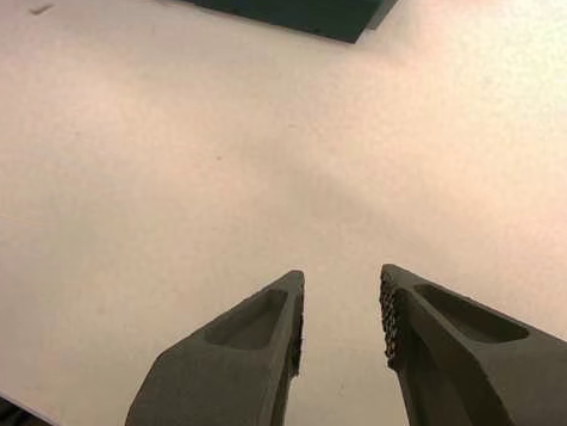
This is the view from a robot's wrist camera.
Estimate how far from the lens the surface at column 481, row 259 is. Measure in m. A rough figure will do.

0.33m

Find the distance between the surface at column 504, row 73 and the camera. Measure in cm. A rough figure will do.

32cm

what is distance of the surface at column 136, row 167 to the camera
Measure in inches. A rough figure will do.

12in

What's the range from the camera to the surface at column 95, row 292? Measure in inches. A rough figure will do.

13in

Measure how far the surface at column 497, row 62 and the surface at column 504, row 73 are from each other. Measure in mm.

8mm

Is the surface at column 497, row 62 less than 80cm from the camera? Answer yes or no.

yes

